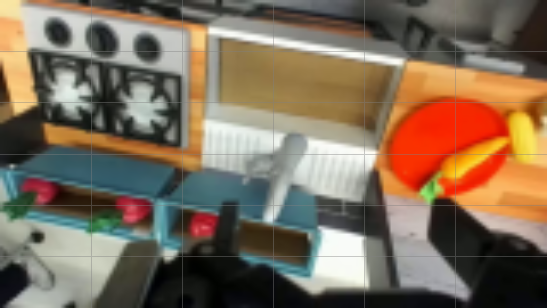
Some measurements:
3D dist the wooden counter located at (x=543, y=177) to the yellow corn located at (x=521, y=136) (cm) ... 11.6
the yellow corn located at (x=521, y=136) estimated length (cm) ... 8.8
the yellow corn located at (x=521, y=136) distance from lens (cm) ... 56.7
